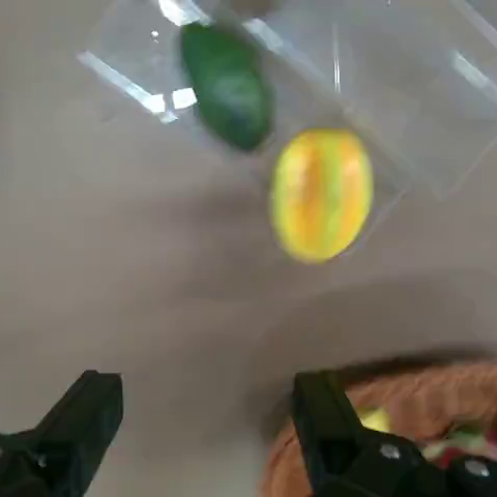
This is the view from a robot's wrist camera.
Tell me the width of the green fruit at (228, 86) in the real world. Answer in inches. Leave out the unit. 1.9
Find the depth of the green fruit at (228, 86). Answer in inches. Leave out the unit. 10.8
Estimate the physical length of the green fruit at (228, 86) from the picture. Answer in inches. Leave out the unit. 3.6
